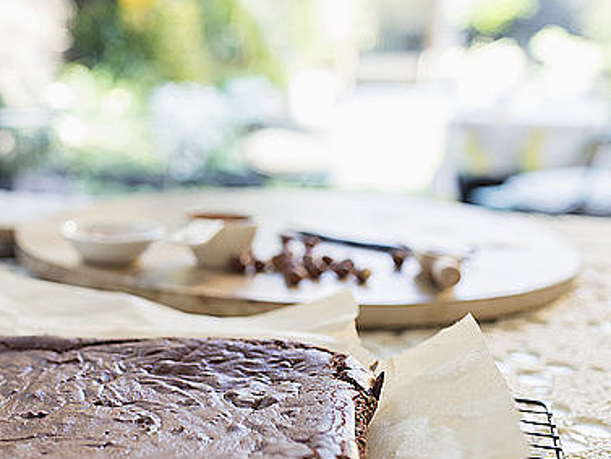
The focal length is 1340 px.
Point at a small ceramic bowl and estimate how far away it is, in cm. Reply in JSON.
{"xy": [111, 240], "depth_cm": 92.2}
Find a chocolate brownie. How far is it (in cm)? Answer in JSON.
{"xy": [111, 440], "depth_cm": 62.5}
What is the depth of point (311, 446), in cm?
61.4
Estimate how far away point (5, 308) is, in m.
0.830
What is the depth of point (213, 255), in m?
0.927
